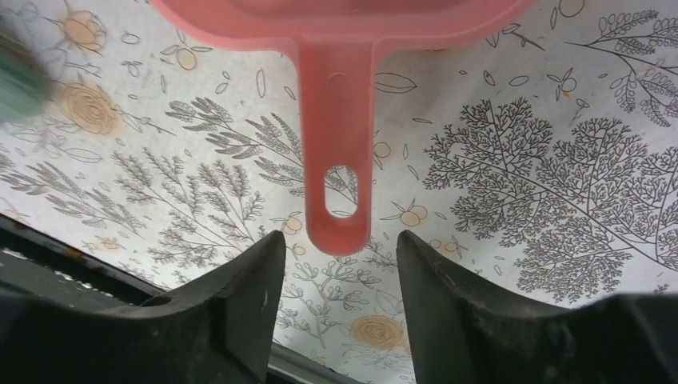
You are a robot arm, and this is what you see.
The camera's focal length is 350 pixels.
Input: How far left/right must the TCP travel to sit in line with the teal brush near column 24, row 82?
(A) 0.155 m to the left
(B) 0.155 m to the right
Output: (A)
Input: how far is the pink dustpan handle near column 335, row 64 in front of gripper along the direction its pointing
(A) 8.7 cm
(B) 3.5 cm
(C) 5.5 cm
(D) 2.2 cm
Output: (D)
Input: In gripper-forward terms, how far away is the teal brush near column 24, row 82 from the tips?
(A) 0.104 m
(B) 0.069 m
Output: (B)
